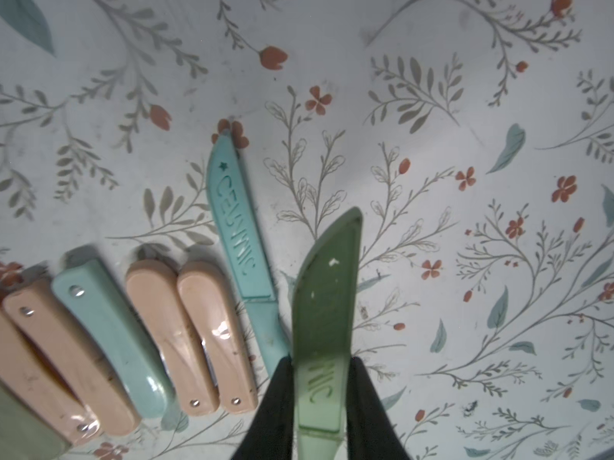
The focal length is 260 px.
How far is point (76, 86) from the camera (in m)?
0.111
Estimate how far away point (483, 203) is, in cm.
15.5
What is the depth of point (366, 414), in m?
0.067
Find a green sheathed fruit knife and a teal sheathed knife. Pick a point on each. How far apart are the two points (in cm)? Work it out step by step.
Green sheathed fruit knife: at (327, 286), depth ~ 8.3 cm
Teal sheathed knife: at (241, 238), depth ~ 13.5 cm
Gap in the image plane ~ 4.6 cm
Depth gap = 13.5 - 8.3 = 5.2 cm
Total distance = sqrt(gap in the image plane**2 + depth gap**2) = sqrt(4.6**2 + 5.2**2) = 6.9 cm
